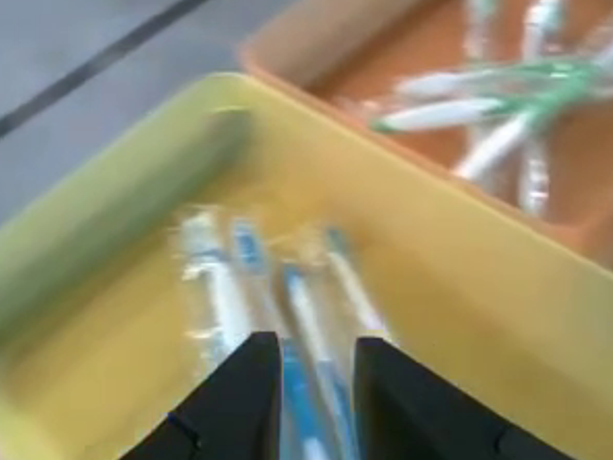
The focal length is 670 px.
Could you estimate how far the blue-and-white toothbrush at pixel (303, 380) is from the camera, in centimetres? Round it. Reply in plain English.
Measured from the camera, the blue-and-white toothbrush at pixel (303, 380) is 28 centimetres away.
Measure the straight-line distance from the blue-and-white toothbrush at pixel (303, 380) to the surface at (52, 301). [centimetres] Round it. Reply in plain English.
A string stretched from the blue-and-white toothbrush at pixel (303, 380) to the surface at (52, 301) would measure 12 centimetres.
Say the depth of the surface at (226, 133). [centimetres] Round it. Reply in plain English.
In camera coordinates, the surface at (226, 133) has a depth of 35 centimetres.
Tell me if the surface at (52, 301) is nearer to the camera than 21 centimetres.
no
